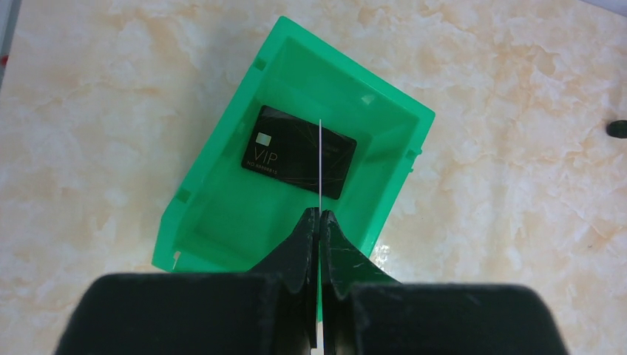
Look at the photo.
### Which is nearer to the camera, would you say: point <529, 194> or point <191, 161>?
point <191, 161>

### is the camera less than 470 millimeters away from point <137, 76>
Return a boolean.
true

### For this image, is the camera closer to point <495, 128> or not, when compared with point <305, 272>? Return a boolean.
false

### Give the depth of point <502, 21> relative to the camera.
~324 millimeters

